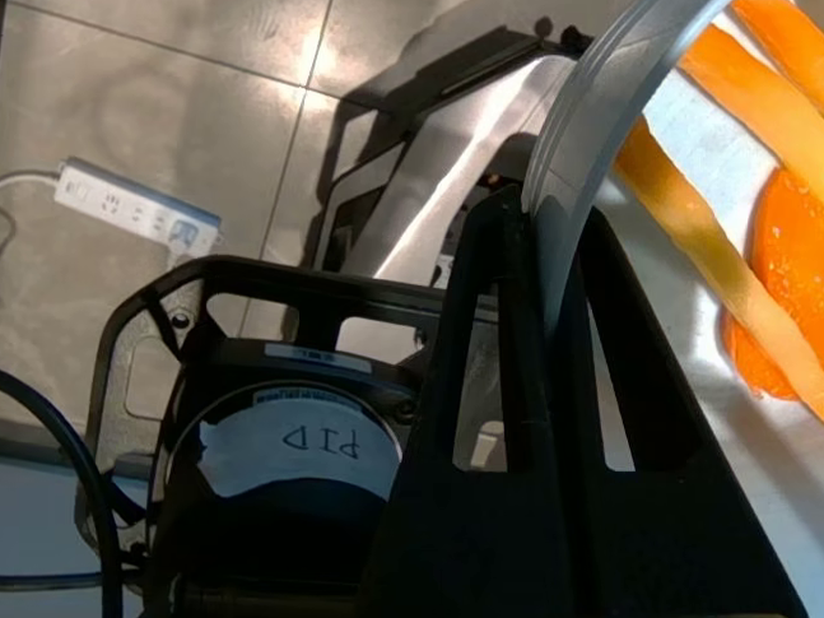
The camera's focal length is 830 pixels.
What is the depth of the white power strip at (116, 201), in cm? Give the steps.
Physical span ≈ 21.3 cm
Opposite edges: (59, 178), (216, 243)
Span in the image = √((216 - 59)² + (243 - 178)²) = 170 px
Depth = focal length · physical span / span in the image = 830 · 21.3 / 170 = 104.0 cm
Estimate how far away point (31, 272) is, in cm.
115.2
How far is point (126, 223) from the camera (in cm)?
110.8
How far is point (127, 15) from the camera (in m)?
1.03
